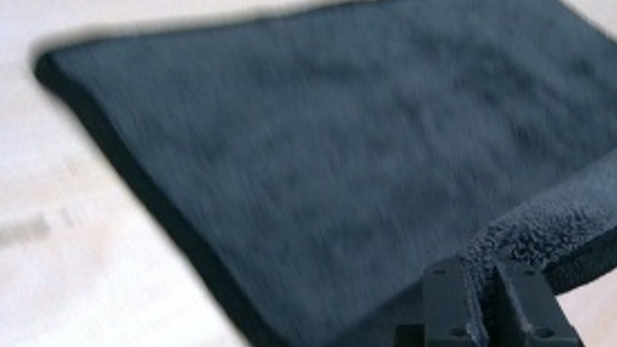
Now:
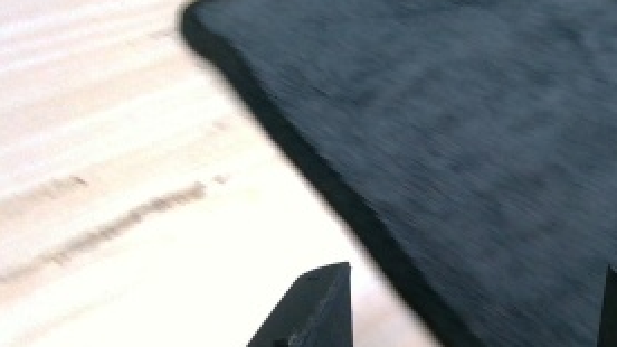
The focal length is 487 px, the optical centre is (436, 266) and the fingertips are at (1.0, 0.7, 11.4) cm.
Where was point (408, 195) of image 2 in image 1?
[250, 239]
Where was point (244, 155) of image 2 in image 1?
[92, 193]
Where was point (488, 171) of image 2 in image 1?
[323, 219]
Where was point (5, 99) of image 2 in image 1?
out of view
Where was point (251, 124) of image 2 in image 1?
[101, 164]
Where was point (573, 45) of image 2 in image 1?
[411, 121]
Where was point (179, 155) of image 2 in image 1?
[26, 189]
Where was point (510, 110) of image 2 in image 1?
[350, 172]
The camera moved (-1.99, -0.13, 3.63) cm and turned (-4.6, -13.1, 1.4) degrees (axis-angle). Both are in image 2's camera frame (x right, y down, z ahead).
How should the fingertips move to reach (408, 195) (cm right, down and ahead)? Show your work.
Match in image 1: (250, 239)
Lens distortion: small
Corrected for the turn = (250, 239) rotated by (4.6, 13.1, -1.4) degrees = (367, 205)
Parallax in x = 367 − 408 = -41 px
Pixels from centre = 367 − 436 = -69 px
Depth = (focal length × move right − pixels from centre × move ahead) ÷ parallax = (487 × (-1.99) − (-69) × 3.63) ÷ (-41) = (-969.13 − (-250.47)) ÷ (-41) = -718.66 ÷ (-41) = 17.5 cm
Right of the camera = (x − centre x) × depth ÷ focal length = (408 − 436) × 17.5 ÷ 487 = -1.0 cm
Down from the camera = (y − centre y) × depth ÷ focal length = (195 − 266) × 17.5 ÷ 487 = -2.6 cm
Offset = (right, down, depth) − fingertips = (-1.0, -2.6, 17.5) − (1.0, 0.7, 11.4) = (-2.0, -3.3, 6.1) cm
Would closing now pinch that exact spot? no
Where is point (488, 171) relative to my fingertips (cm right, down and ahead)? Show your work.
Match in image 1: (323, 219)
Lens distortion: small
Corrected for the turn = (323, 219) rotated by (4.6, 13.1, -1.4) degrees = (434, 182)
Parallax in x = 434 − 488 = -54 px
Pixels from centre = 434 − 436 = -2 px
Depth = (focal length × move right − pixels from centre × move ahead) ÷ parallax = (487 × (-1.99) − (-2) × 3.63) ÷ (-54) = (-969.13 − (-7.26)) ÷ (-54) = -961.87 ÷ (-54) = 17.8 cm
Right of the camera = (x − centre x) × depth ÷ focal length = (488 − 436) × 17.8 ÷ 487 = 1.9 cm
Down from the camera = (y − centre y) × depth ÷ focal length = (171 − 266) × 17.8 ÷ 487 = -3.5 cm
Offset = (right, down, depth) − fingertips = (1.9, -3.5, 17.8) − (1.0, 0.7, 11.4) = (0.9, -4.2, 6.4) cm
Would closing now pinch that exact spot? no
